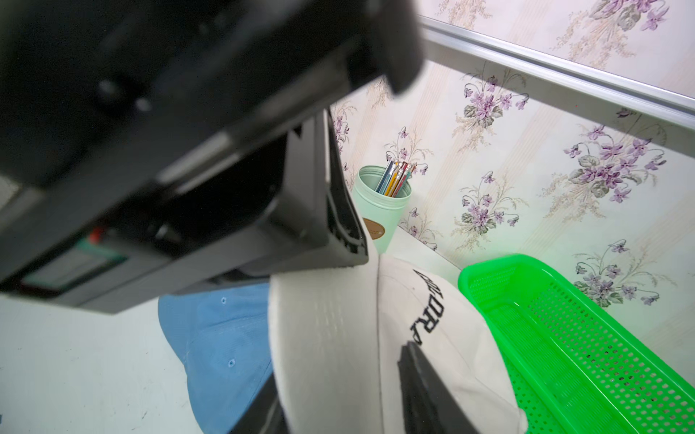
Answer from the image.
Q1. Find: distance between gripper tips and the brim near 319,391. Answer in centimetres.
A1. Around 2.7 cm to the brim near 319,391.

